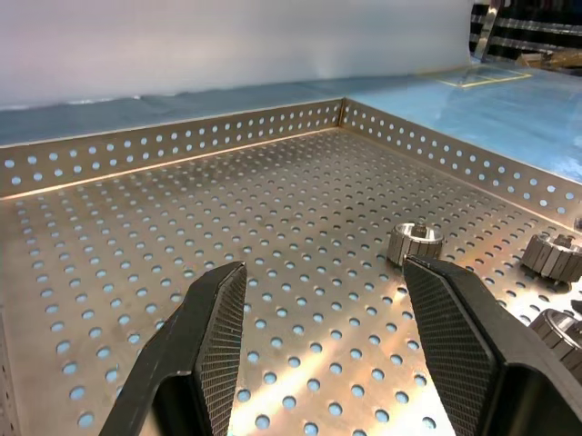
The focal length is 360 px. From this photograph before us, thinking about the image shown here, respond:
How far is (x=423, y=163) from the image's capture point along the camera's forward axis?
444 mm

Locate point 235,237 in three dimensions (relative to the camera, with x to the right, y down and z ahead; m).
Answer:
(-0.046, 0.015, 0.288)

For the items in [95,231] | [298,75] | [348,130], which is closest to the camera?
[95,231]

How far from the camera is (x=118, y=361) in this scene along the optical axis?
7.40 inches

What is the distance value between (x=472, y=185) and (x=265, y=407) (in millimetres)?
339

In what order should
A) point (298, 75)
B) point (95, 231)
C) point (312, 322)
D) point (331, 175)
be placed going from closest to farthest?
1. point (312, 322)
2. point (95, 231)
3. point (331, 175)
4. point (298, 75)

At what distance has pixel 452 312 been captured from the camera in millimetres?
76

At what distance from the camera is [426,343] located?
92 millimetres

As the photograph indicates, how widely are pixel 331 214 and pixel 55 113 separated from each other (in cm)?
44.8

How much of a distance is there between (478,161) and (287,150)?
0.220 meters

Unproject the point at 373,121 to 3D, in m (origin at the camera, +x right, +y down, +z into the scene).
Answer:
(0.112, -0.136, 0.496)

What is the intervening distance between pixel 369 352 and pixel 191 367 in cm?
16.3

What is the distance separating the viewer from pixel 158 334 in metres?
0.071

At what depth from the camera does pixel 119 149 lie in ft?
1.152

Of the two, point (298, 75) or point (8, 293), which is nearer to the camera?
point (8, 293)

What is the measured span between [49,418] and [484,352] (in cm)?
18.7

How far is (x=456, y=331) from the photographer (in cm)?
7.4

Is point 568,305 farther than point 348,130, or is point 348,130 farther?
point 348,130

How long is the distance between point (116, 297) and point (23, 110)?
0.457m

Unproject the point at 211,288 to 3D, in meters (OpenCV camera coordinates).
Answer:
(-0.019, 0.016, 0.085)

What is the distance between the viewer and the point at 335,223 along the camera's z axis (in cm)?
31.5

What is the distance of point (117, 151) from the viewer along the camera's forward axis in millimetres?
351

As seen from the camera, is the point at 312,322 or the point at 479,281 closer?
the point at 479,281
